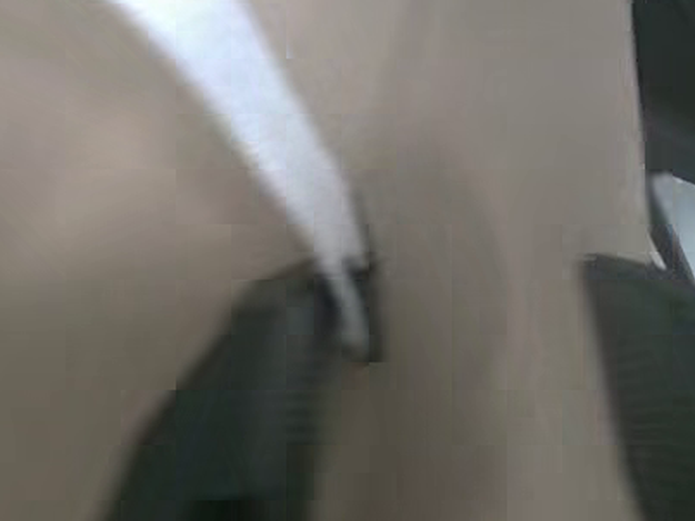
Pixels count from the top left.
[request] I'd like to know the distance between point x=647, y=311 and point x=149, y=180. Give it in cm. Reply in plain English.
[reply] Around 6.6 centimetres, point to point.
[request] How far back from the lens is point x=418, y=99, in cm? Reply in plain English.
[reply] I'd estimate 12.0 centimetres.
[request] Which one is more distant from the lens: point x=407, y=35 or point x=149, y=180? Reply in plain English.
[reply] That would be point x=407, y=35.
